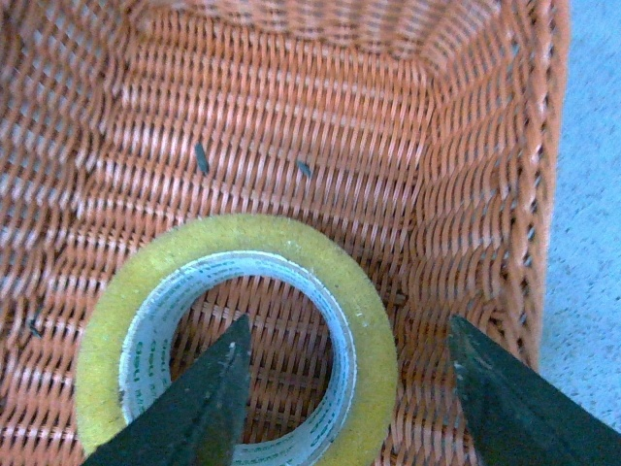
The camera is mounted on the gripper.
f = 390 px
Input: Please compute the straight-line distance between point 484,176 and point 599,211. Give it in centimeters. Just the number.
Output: 10.7
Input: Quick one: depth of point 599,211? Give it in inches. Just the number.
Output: 8.6
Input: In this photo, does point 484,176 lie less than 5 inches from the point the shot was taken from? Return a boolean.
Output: False
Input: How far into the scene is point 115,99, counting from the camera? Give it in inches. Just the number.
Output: 8.0
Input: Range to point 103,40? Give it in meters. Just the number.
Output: 0.200
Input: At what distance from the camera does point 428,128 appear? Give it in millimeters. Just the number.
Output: 208
